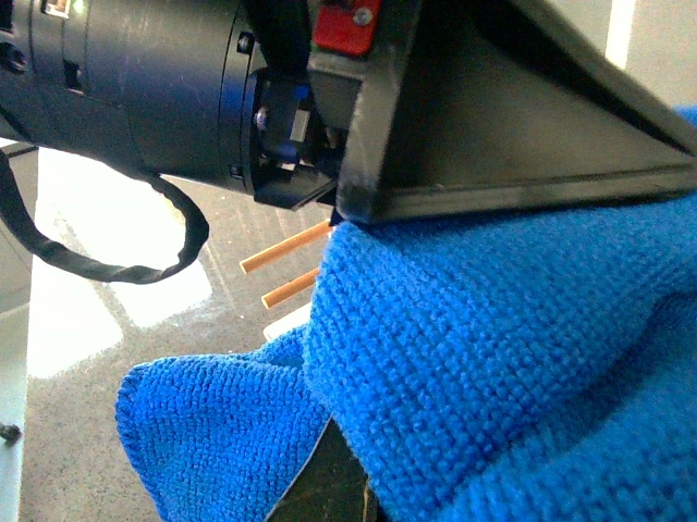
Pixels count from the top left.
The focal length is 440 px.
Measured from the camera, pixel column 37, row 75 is 109 millimetres away.
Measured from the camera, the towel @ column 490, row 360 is 59 millimetres away.
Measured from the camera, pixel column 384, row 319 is 65 millimetres away.
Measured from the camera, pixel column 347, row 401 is 62 millimetres away.
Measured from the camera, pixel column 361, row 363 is 63 millimetres away.
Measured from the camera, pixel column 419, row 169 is 75 millimetres away.
